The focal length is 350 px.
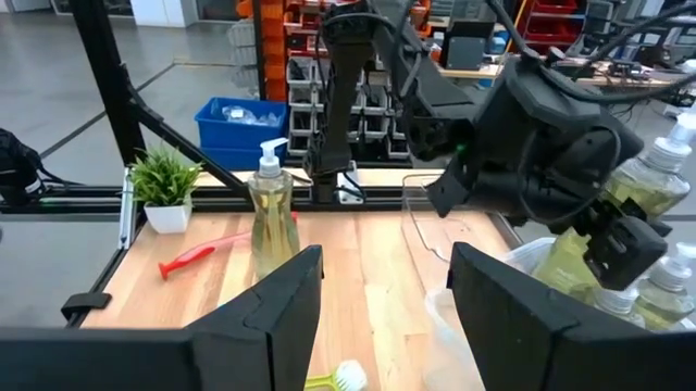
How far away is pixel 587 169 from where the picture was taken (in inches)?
11.39

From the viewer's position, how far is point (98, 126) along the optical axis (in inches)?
116.51

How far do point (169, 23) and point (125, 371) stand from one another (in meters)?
6.237

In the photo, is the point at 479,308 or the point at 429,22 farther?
the point at 429,22

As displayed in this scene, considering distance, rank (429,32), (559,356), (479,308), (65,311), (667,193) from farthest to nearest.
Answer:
(429,32) > (65,311) > (667,193) > (479,308) > (559,356)

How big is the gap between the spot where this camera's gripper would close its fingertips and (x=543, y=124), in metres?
0.203

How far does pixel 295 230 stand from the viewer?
553 millimetres

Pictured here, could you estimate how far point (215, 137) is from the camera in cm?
223.7

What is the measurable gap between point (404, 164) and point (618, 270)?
231.8 cm

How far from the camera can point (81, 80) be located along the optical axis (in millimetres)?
3804

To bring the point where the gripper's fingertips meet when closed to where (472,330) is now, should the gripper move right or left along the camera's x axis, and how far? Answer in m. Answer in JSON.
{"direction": "right", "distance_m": 0.021}

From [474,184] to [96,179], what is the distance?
2667 millimetres

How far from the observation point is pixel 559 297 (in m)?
0.070

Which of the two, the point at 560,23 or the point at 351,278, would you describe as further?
the point at 560,23

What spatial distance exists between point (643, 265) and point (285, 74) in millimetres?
2551

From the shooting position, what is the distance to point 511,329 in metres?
0.072

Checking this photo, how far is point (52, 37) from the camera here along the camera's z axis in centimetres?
516.8

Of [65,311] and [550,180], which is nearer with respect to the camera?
[550,180]

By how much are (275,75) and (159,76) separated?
6.666 feet

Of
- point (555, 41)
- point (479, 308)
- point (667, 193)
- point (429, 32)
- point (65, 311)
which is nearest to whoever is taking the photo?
point (479, 308)

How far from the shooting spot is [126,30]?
5.212 meters

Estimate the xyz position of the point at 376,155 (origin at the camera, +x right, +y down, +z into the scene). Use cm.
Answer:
(19.7, -31.0, 258.9)

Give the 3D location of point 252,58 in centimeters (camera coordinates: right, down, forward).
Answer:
(-71.7, -103.3, 257.7)

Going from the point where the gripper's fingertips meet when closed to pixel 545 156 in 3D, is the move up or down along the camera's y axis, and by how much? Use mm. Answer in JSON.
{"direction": "up", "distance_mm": 51}

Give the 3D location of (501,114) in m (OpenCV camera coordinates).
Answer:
(0.117, -0.064, 0.269)

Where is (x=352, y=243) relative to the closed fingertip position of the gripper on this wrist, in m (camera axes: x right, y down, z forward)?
(-0.005, 0.070, 0.573)

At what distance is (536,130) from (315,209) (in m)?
0.549
